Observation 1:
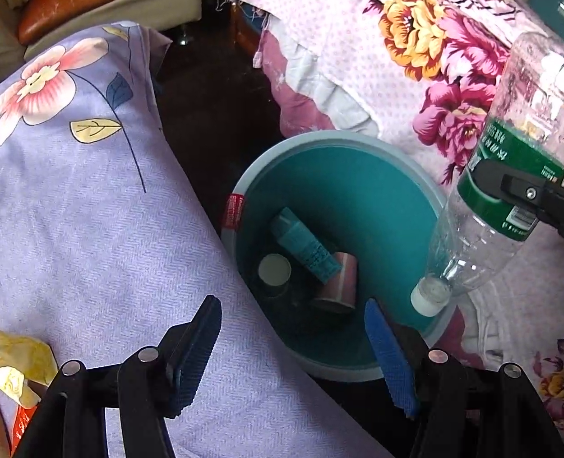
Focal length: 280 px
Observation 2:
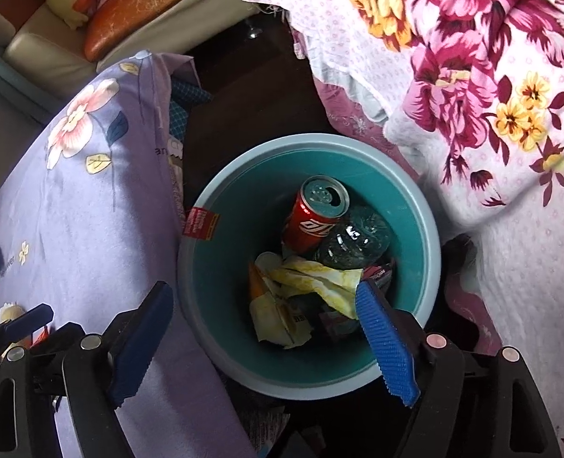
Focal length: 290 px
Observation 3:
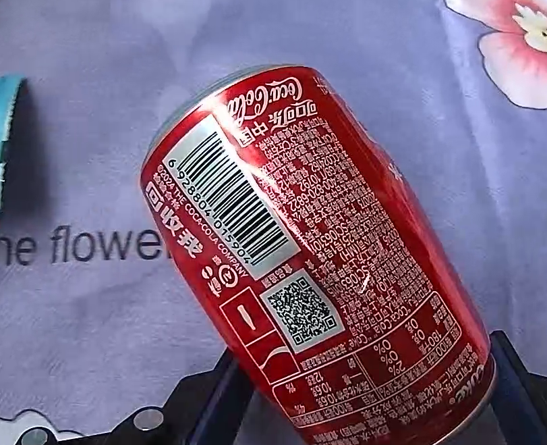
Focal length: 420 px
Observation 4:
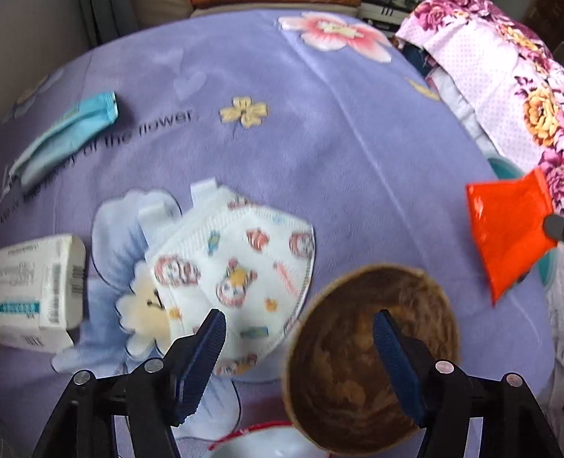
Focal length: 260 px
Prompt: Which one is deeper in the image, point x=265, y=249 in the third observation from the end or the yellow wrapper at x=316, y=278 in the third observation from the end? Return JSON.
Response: {"estimate": "point x=265, y=249 in the third observation from the end"}

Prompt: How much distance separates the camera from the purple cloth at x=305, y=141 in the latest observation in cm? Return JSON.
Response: {"estimate_cm": 19.5}

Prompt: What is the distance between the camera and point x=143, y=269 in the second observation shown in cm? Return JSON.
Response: {"estimate_cm": 21.6}

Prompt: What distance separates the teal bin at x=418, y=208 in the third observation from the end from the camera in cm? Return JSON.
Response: {"estimate_cm": 21.3}

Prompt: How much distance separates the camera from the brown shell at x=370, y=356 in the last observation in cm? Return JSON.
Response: {"estimate_cm": 13.1}

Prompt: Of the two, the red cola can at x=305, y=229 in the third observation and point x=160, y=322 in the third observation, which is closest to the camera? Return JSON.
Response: {"estimate": "red cola can at x=305, y=229 in the third observation"}

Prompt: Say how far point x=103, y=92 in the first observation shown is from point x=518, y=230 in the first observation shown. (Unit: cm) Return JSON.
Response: {"estimate_cm": 32.3}

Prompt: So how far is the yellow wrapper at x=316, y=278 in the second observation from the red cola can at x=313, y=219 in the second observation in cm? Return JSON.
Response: {"estimate_cm": 6.8}

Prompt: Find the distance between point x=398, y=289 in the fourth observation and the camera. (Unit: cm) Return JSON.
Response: {"estimate_cm": 13.3}

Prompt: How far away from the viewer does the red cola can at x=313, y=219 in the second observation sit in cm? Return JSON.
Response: {"estimate_cm": 29.3}

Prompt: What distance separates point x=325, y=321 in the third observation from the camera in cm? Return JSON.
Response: {"estimate_cm": 8.0}

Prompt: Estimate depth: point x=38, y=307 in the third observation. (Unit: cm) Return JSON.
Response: {"estimate_cm": 12.5}

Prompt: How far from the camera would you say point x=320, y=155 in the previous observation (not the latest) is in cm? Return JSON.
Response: {"estimate_cm": 8.2}

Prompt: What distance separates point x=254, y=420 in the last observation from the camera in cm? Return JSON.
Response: {"estimate_cm": 11.6}

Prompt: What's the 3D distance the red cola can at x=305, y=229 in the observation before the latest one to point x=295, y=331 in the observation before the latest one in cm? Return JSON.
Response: {"estimate_cm": 2.1}

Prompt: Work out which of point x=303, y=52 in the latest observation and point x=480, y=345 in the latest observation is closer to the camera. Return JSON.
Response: {"estimate": "point x=480, y=345 in the latest observation"}

